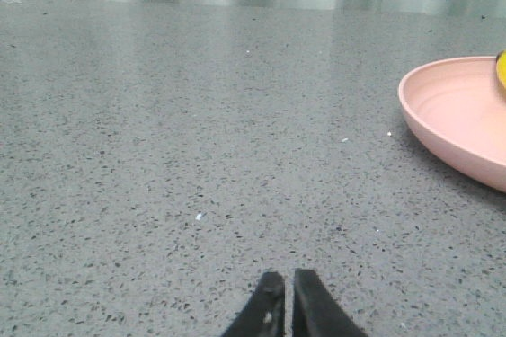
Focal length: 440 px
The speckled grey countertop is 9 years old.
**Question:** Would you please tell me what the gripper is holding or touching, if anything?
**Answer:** The gripper doesn't appear to be holding or touching anything.

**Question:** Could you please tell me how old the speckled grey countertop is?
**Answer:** 9 years old.

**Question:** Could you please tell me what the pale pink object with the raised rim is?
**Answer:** It looks like a plate or shallow bowl.

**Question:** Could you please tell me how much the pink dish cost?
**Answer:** Can't tell from the photo.

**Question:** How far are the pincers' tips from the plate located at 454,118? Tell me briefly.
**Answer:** The gap between the jaw tips and the plate located at 454,118 is about 10.0 inches.

